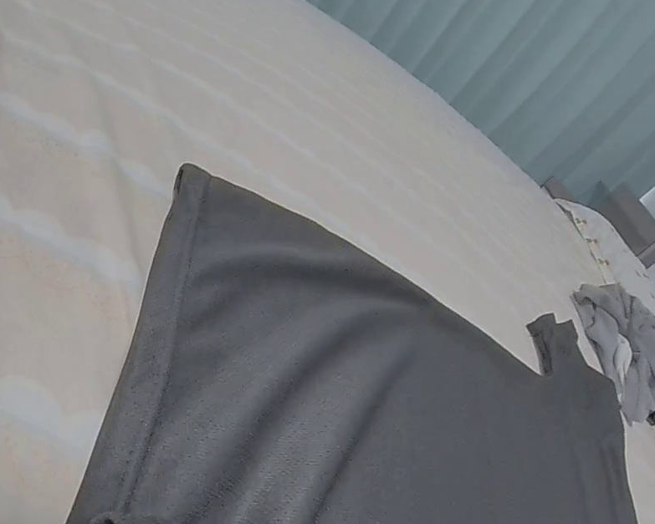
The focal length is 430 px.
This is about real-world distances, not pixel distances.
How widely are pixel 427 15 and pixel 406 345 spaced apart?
1519 mm

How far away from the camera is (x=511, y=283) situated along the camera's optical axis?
549 millimetres

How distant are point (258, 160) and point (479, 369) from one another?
0.222m

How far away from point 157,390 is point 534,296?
55.8cm

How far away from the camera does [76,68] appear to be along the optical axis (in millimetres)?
258

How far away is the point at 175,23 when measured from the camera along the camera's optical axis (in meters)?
0.430

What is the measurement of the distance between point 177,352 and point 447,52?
1.665 metres

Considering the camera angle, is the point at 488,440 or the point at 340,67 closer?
the point at 488,440

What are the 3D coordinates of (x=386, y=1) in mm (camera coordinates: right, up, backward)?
(253, 868, -1452)

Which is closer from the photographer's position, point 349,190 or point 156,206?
point 156,206

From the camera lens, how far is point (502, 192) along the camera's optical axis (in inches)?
35.65

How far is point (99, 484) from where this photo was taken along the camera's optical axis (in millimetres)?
114

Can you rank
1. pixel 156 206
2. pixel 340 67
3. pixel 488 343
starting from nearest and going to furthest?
pixel 156 206
pixel 488 343
pixel 340 67

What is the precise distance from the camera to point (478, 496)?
244mm

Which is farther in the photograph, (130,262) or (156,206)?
(156,206)

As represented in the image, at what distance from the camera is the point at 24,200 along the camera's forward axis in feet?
0.535

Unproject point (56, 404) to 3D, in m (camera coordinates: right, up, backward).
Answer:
(-0.089, -0.049, -0.122)

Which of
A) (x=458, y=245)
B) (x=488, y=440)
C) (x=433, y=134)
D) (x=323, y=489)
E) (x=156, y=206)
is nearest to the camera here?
(x=323, y=489)

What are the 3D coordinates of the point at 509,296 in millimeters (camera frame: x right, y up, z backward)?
(209, -34, -517)

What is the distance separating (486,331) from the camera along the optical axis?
406 mm

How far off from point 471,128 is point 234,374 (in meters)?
1.278

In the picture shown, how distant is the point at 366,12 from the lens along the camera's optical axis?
58.01 inches

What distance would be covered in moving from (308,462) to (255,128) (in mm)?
270
